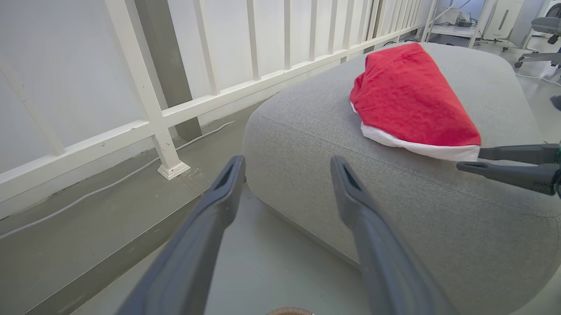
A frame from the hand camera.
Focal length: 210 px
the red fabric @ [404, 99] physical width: 10.7 cm.
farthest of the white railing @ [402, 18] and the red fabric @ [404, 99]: The white railing.
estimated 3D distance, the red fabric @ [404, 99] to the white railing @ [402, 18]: 197.4 cm.
